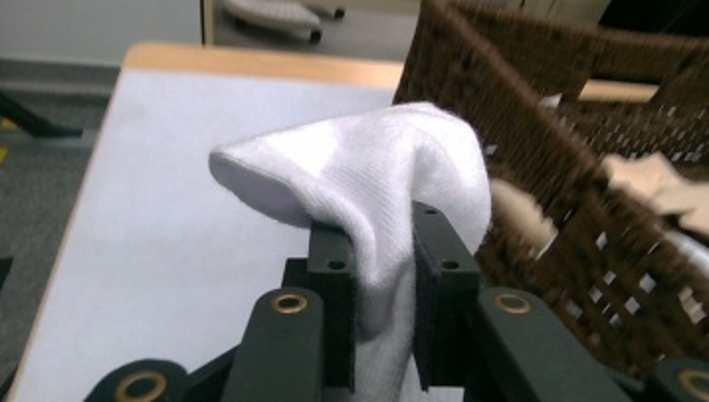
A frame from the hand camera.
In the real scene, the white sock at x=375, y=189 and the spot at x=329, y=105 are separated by 12 inches, point to point.
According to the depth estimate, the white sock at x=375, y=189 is 4 inches from the camera.
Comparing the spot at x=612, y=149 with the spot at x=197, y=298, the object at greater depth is the spot at x=612, y=149.
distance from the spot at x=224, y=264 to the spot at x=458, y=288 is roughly 7 inches
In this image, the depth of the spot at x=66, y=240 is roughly 9 inches.
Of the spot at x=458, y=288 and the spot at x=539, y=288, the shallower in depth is the spot at x=458, y=288.
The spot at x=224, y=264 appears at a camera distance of 9 inches.
